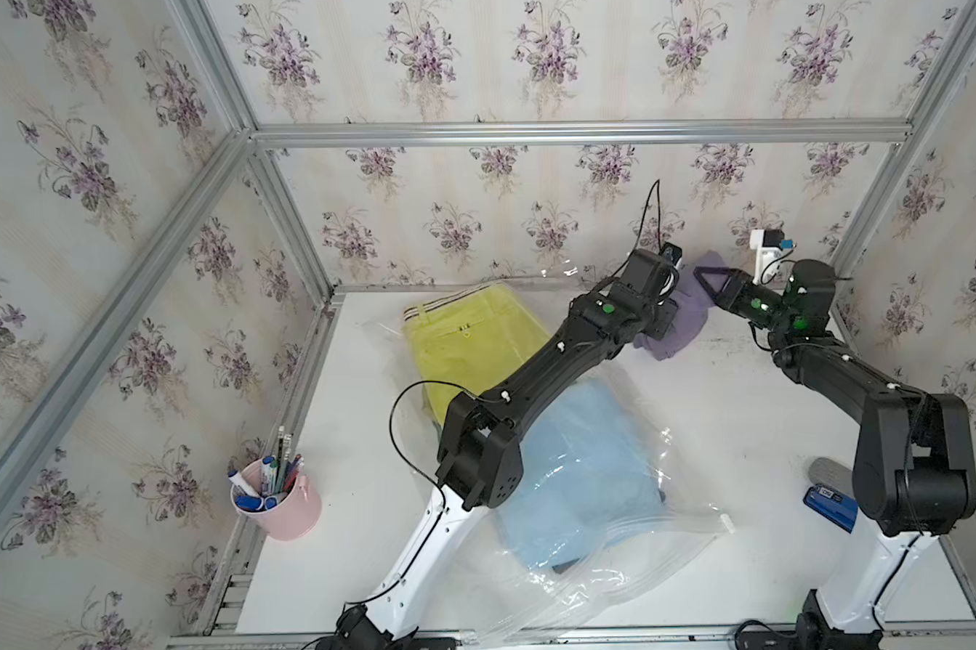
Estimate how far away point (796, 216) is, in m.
1.138
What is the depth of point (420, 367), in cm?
100.7
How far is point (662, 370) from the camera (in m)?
1.088
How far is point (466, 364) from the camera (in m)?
0.990
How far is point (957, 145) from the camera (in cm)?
90.5
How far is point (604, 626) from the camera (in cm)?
78.0
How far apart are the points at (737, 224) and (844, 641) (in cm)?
80.4
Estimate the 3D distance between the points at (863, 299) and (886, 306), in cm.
12.8
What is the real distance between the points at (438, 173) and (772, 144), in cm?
65.2
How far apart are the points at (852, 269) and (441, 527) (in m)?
1.055
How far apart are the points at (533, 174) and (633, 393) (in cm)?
47.5
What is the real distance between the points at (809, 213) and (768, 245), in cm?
37.7
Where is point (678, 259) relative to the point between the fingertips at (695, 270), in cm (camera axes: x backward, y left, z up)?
6.6, 4.4, 0.9
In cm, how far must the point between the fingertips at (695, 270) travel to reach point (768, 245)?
12.3
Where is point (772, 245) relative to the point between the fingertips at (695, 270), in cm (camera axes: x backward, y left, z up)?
7.5, -10.2, 2.9
